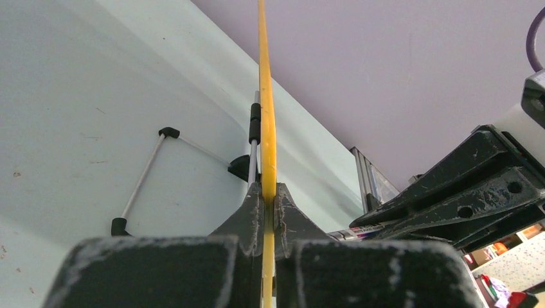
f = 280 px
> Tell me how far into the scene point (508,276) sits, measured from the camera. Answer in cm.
Roughly 335.9 cm
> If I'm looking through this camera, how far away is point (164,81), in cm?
Roughly 40.2 cm
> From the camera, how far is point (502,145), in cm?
Roughly 19.2 cm
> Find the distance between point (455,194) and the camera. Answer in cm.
Roughly 20.4 cm
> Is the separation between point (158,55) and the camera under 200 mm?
No
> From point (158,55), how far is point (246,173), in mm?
Roughly 234 mm
